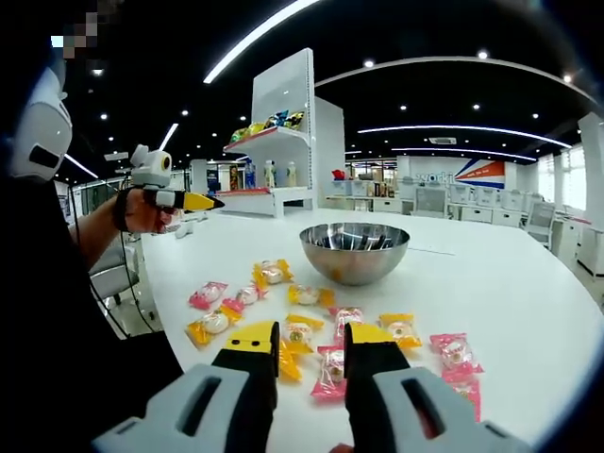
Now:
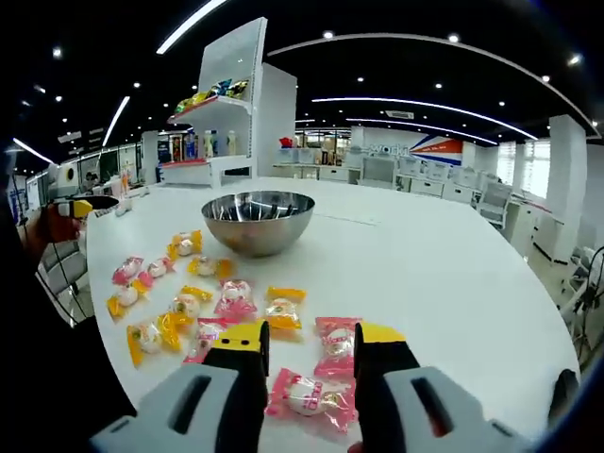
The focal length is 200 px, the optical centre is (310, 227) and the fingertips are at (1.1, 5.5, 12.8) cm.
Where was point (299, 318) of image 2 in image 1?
[418, 337]
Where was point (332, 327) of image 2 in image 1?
[446, 341]
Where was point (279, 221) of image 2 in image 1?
[381, 252]
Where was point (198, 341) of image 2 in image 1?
[328, 369]
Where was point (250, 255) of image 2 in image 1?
[348, 284]
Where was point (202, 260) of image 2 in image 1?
[301, 289]
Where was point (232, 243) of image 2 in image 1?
[335, 272]
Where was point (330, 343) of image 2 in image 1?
[452, 354]
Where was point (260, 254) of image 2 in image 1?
[357, 283]
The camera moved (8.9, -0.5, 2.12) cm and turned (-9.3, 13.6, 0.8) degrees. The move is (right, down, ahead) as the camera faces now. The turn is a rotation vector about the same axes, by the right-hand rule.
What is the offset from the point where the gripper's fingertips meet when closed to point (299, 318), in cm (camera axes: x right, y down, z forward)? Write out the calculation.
Match in image 1: (418, 337)
Lens distortion: too large to triangulate
Depth ≈ 19.7 cm
Right of the camera ≈ -1.2 cm
Down from the camera ≈ 9.7 cm
Offset = (right, down, depth) - fingertips = (-1.2, 9.7, 19.7) - (1.1, 5.5, 12.8) = (-2.3, 4.2, 6.9) cm
Between the fingers? no
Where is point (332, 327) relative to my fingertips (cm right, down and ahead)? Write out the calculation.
Match in image 1: (446, 341)
Lens distortion: too large to triangulate
Depth ≈ 18.7 cm
Right of the camera ≈ 2.3 cm
Down from the camera ≈ 10.3 cm
Offset = (right, down, depth) - fingertips = (2.3, 10.3, 18.7) - (1.1, 5.5, 12.8) = (1.2, 4.8, 5.9) cm
Between the fingers? no
